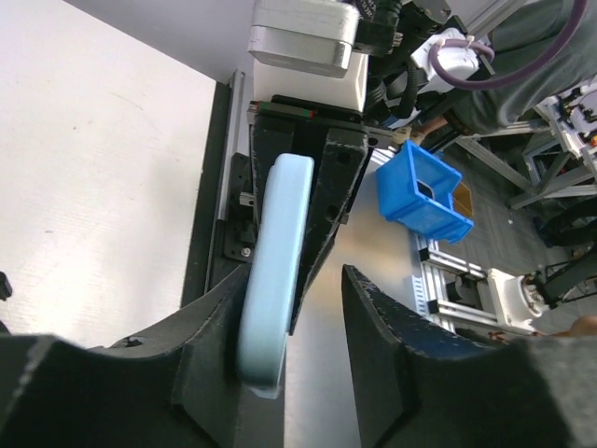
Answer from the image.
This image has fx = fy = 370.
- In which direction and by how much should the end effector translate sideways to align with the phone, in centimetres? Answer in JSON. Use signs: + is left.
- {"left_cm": 0.6}
